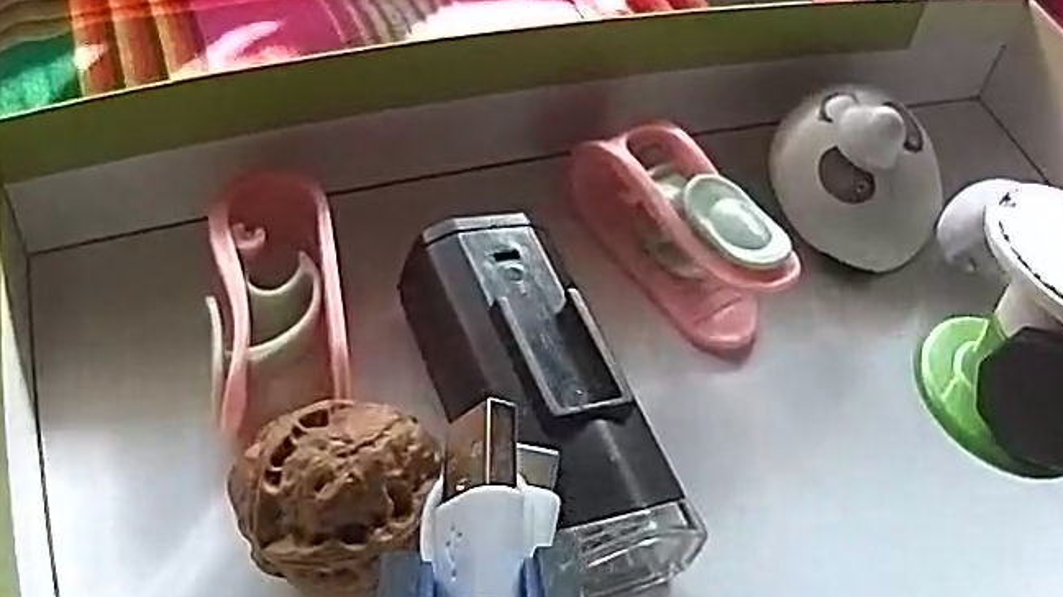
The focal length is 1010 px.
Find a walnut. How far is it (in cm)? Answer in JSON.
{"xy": [328, 484], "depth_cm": 13.2}
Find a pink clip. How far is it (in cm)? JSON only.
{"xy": [694, 248], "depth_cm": 17.5}
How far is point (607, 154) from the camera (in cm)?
18.4
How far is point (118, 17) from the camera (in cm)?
23.6
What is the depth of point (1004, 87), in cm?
23.2
